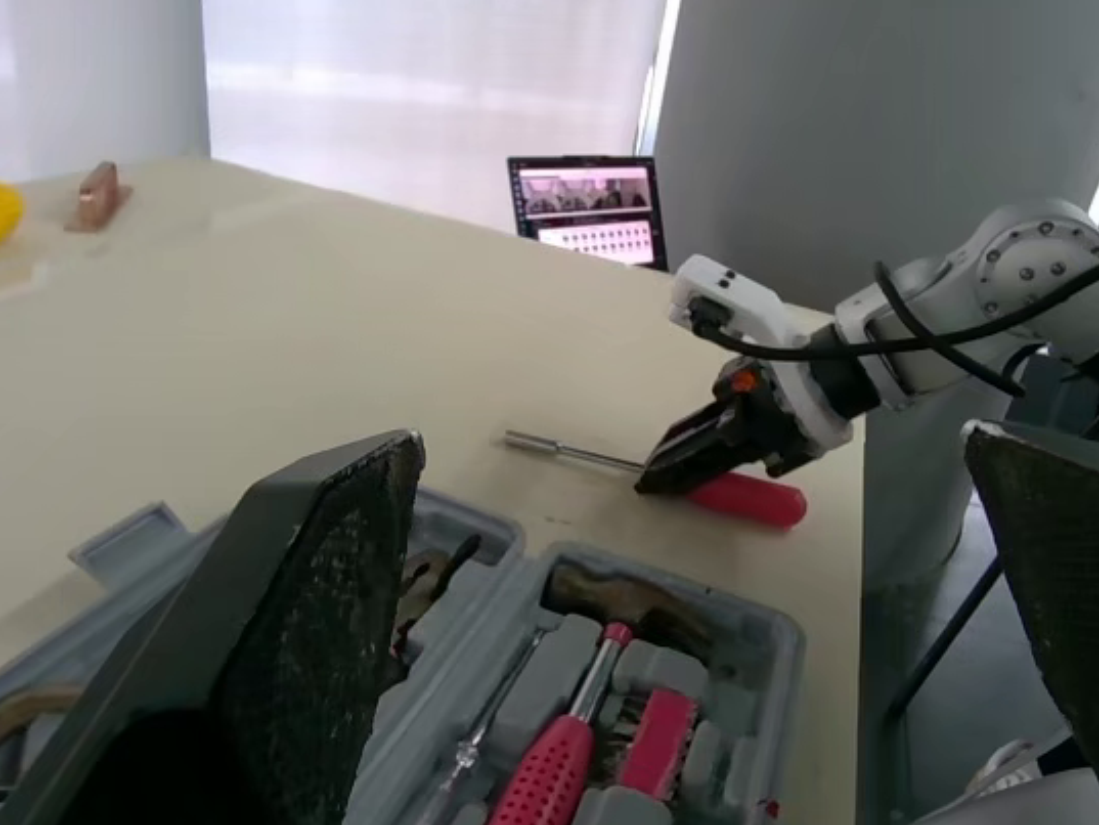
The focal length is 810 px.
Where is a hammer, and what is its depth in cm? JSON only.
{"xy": [664, 619], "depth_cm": 32.4}
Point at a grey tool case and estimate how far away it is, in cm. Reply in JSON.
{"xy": [471, 633], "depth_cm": 29.7}
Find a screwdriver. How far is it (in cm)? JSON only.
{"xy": [745, 496], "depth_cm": 42.2}
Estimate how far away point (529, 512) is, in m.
0.400
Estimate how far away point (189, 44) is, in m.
0.924
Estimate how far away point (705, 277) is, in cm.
38.4
